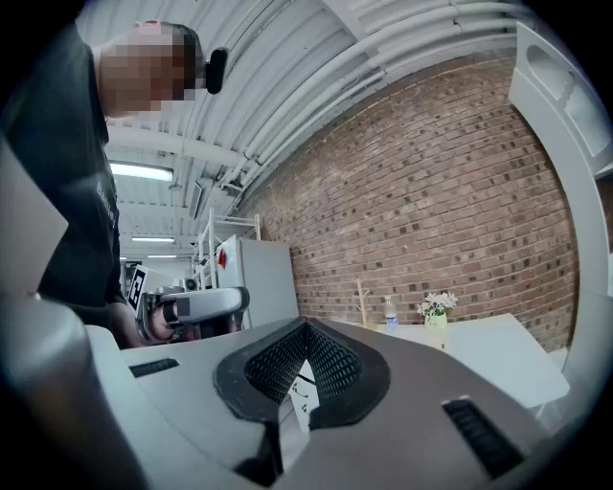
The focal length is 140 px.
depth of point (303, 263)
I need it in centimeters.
about 136.2cm
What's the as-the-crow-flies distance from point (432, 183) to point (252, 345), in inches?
about 41.8in
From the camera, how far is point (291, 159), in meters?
about 1.512m
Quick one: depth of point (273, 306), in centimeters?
about 112.5cm
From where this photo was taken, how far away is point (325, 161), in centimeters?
about 119.3cm
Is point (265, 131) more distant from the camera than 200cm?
no
